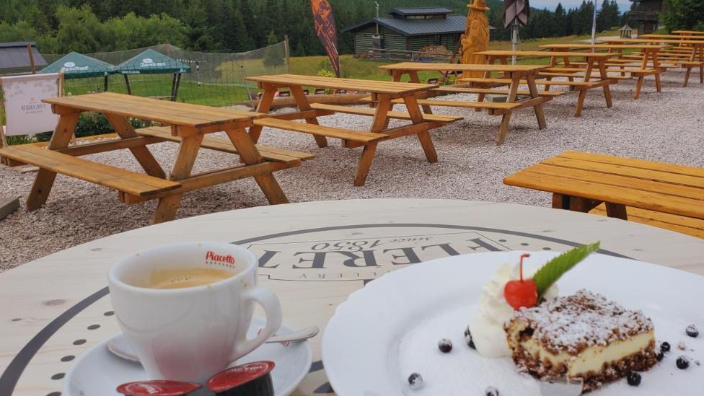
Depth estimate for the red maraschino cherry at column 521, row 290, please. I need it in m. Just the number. 0.507
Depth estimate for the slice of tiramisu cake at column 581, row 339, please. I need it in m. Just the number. 0.464
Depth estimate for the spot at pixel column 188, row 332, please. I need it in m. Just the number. 0.436
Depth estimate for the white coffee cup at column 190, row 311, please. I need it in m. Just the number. 0.431
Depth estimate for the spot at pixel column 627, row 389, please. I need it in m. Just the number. 0.462
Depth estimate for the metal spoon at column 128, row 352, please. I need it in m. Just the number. 0.489
